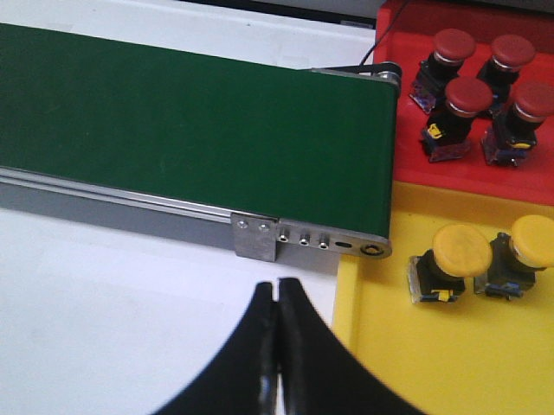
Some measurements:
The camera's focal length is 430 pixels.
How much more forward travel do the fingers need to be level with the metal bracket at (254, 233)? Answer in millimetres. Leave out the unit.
186

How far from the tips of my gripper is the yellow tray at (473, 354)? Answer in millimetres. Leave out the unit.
260

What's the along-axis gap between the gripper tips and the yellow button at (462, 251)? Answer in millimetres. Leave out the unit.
150

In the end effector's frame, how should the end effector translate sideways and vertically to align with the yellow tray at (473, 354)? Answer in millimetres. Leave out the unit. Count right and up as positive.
(+143, -149)

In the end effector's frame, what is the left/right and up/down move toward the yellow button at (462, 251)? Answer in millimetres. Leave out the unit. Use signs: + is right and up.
(+117, -59)

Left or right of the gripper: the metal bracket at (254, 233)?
left

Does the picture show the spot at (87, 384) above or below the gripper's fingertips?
below

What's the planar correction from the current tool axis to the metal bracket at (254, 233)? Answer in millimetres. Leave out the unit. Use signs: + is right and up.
(-19, -63)

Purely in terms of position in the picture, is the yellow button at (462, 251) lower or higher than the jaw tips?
higher

